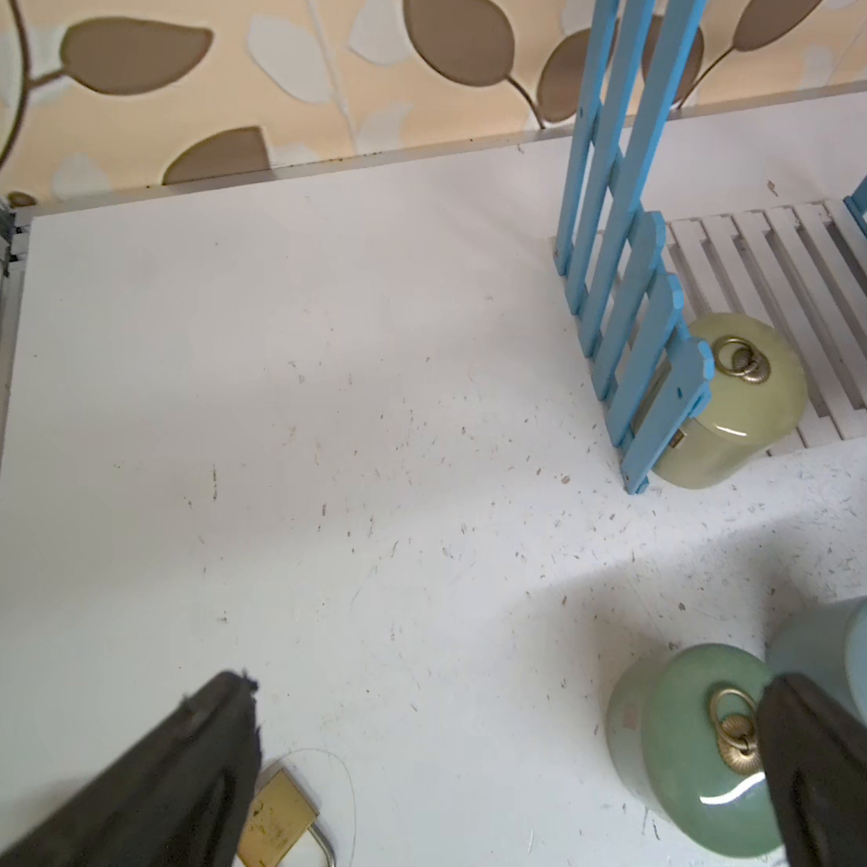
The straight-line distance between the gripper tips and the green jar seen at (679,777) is seven inches.
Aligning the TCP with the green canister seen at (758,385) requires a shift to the right.
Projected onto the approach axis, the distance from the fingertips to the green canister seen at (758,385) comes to eight inches.
